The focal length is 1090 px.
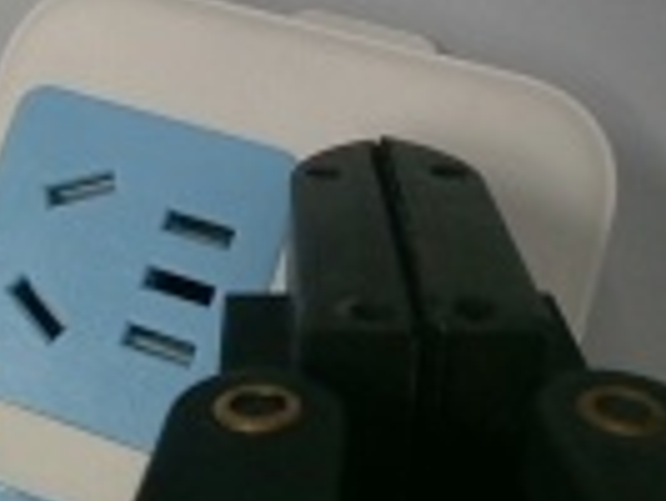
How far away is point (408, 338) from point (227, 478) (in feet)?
0.05

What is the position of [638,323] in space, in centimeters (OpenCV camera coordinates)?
(3.7, 0.8, 13.6)

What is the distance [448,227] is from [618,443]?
0.02 metres

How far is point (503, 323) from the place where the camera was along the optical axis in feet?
0.24

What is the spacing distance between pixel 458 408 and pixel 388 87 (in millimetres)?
49

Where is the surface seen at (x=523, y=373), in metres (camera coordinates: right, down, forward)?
(0.013, 0.008, 0.075)

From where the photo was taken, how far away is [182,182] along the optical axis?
4.55 inches

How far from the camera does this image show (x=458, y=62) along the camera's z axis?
11.5cm

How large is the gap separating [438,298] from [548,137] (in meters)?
0.04

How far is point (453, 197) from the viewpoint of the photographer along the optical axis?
88mm

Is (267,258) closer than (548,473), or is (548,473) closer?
(548,473)

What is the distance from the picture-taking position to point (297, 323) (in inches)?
3.02

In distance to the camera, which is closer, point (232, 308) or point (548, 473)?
point (548, 473)

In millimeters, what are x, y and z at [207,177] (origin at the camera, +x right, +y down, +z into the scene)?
(-13, -8, 115)

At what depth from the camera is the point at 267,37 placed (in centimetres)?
11.7

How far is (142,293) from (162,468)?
50mm

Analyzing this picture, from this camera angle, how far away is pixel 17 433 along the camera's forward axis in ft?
0.37

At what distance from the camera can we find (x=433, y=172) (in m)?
0.10

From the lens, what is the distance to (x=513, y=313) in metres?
0.08
